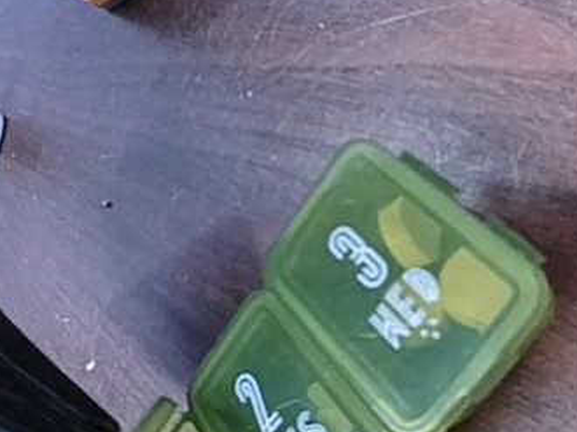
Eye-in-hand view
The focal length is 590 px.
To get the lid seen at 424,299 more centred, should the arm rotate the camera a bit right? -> Yes
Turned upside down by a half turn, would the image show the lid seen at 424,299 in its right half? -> No
